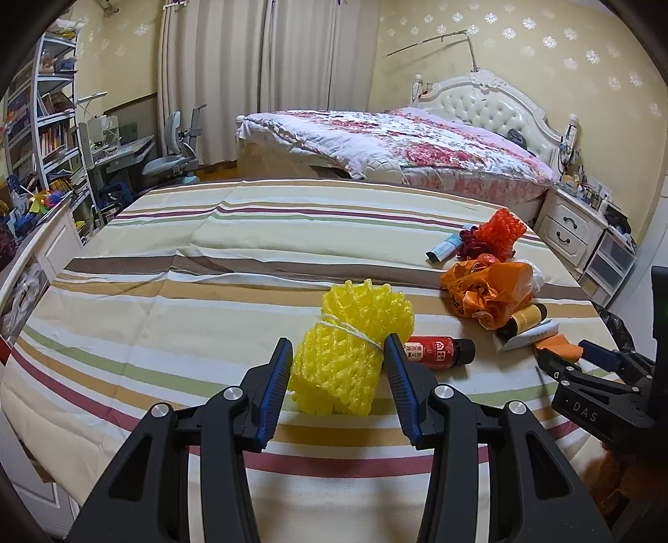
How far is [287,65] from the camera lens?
1.944m

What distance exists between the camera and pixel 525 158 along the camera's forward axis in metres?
1.208

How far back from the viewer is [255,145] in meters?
1.463

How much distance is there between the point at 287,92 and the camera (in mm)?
2159

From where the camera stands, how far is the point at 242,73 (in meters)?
1.807

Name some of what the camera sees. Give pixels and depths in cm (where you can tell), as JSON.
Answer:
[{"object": "yellow foam net", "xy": [347, 350]}, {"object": "striped bed cover", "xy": [167, 318], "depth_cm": 18.2}]

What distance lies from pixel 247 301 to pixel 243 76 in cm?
277.3

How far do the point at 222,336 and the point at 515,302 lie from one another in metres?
0.225

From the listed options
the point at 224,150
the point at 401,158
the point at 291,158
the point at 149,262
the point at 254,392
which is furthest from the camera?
the point at 224,150

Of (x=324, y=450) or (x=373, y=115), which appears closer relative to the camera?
(x=324, y=450)

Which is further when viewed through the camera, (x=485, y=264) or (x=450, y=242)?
(x=450, y=242)

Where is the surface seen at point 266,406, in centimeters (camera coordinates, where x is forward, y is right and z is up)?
(7.3, -2.3, -4.0)

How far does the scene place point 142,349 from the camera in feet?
0.508

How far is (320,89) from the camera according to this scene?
90.90 inches

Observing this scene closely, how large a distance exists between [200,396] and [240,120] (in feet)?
6.945

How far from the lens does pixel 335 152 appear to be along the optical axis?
0.660 m

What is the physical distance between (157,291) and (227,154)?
2728 millimetres

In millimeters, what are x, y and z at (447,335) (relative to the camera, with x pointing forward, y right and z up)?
(192, 90, -45)
